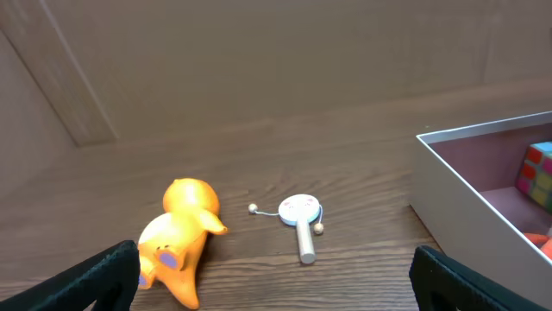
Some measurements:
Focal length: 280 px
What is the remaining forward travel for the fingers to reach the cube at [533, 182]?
18.1 cm
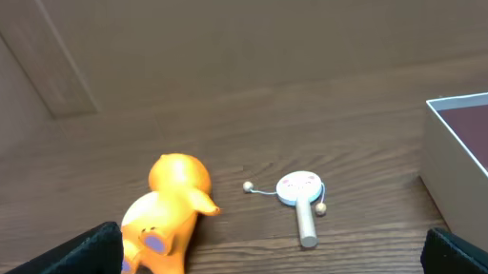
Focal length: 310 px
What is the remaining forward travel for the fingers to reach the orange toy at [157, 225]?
11.3 cm
